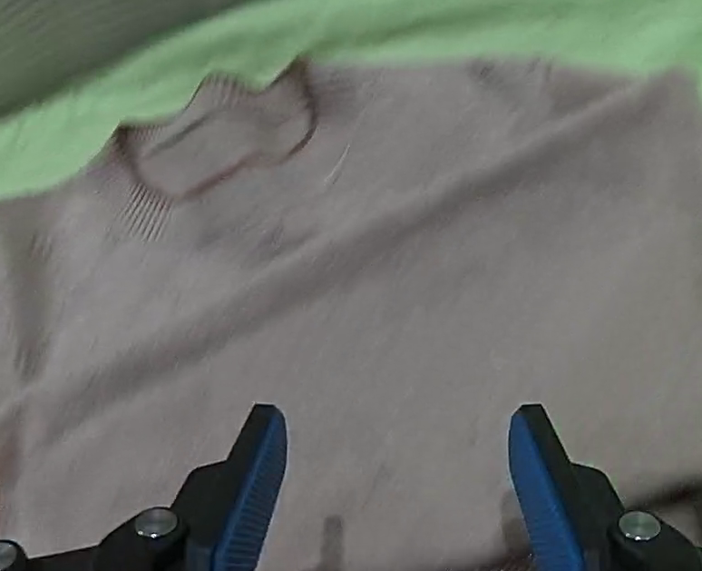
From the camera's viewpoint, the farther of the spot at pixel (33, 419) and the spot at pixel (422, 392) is the spot at pixel (33, 419).
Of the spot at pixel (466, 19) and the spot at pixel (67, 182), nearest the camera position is the spot at pixel (466, 19).
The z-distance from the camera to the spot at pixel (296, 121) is 274 mm.
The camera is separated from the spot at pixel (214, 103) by 300 mm.
